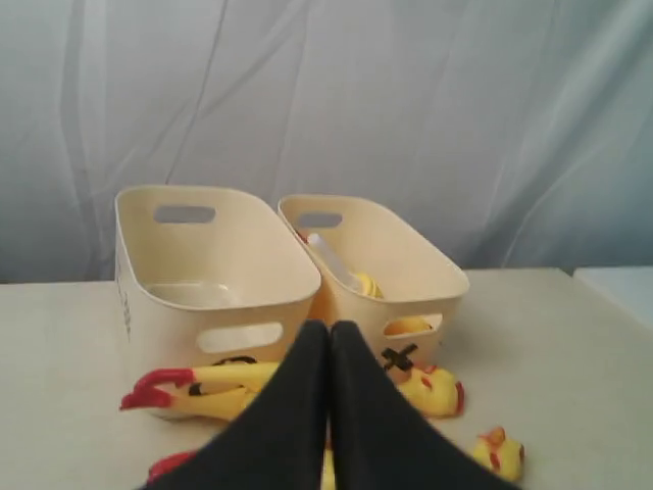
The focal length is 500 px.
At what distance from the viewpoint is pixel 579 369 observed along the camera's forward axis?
72.5 cm

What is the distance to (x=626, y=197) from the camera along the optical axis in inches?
46.17

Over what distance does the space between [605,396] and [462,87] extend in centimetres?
52.0

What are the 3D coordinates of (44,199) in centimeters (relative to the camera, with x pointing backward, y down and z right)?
(-71.3, -3.2, -39.5)

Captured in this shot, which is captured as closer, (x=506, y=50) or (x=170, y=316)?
(x=170, y=316)

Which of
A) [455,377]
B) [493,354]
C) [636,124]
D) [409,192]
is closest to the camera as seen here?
[455,377]

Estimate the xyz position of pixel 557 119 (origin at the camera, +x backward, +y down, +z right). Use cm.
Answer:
(-98.1, -19.8, 44.9)

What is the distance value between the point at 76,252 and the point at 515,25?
0.792m

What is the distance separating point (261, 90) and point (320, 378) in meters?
0.695

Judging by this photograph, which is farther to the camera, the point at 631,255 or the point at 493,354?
the point at 631,255

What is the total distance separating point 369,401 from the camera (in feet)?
0.266

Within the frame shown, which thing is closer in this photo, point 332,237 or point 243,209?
point 243,209

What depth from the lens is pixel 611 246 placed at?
1245mm

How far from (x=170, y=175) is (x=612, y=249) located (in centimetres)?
107.4

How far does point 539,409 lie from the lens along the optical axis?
2.042 ft

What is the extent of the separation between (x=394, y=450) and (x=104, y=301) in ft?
2.002

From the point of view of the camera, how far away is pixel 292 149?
807 mm

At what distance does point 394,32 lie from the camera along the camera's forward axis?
77.2 cm

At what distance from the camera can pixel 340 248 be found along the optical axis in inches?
29.44

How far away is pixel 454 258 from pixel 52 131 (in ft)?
2.544

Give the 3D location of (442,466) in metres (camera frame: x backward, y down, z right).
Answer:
(-0.064, 0.031, 0.015)

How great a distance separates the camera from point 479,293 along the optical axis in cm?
86.0

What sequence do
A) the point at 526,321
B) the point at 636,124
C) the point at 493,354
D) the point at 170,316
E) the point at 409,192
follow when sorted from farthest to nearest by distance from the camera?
the point at 636,124
the point at 409,192
the point at 526,321
the point at 493,354
the point at 170,316
